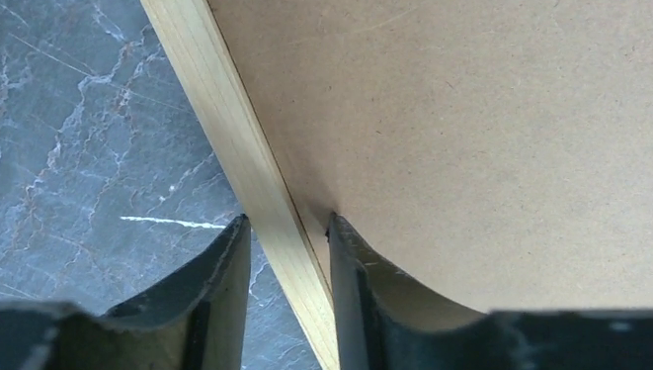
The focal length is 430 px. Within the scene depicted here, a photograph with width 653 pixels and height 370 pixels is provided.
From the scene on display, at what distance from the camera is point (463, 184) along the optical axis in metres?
0.143

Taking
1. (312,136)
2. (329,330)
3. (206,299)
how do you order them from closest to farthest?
(206,299) < (312,136) < (329,330)

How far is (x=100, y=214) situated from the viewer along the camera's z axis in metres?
0.163

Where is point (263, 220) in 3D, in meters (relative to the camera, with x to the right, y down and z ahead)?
(-0.022, 0.012, 0.145)

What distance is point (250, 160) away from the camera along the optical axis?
13.1 cm

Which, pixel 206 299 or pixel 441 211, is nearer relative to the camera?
pixel 206 299

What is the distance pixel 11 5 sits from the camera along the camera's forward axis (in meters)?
0.116

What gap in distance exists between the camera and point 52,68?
0.128 metres

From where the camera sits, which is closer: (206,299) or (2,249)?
(206,299)

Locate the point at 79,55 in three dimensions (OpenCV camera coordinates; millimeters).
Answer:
(-76, -40, 125)

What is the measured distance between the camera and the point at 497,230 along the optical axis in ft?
0.509

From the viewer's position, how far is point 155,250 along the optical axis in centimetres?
17.4

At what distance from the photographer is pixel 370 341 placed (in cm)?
7.3

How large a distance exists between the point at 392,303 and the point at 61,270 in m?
0.167

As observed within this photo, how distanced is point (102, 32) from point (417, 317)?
117mm

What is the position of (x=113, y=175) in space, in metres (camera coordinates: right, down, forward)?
(-0.078, -0.003, 0.152)

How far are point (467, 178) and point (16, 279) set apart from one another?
7.76 inches

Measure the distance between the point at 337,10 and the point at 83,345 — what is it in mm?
97

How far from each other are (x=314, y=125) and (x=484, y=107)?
50 mm

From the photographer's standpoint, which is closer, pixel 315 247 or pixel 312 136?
pixel 312 136

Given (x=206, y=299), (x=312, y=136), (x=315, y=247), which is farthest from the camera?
(x=315, y=247)

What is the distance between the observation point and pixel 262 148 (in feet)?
0.426

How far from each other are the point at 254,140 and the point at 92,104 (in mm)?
58
